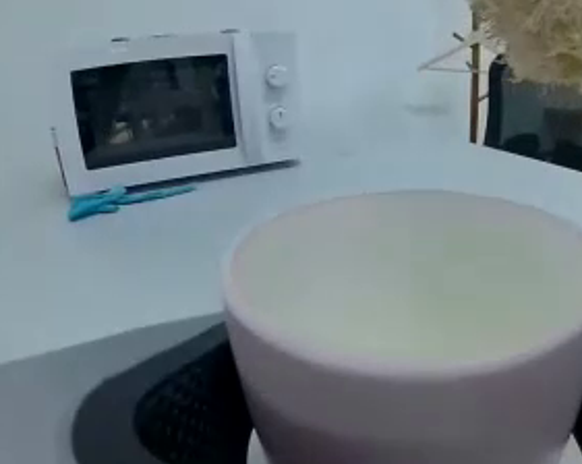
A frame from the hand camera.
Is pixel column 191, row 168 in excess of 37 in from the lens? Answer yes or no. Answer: no
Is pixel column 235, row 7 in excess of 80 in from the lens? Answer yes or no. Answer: no
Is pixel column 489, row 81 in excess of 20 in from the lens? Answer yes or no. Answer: yes
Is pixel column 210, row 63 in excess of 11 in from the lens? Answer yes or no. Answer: yes
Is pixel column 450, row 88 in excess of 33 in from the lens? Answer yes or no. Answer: yes
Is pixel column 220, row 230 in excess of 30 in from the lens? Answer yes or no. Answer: no
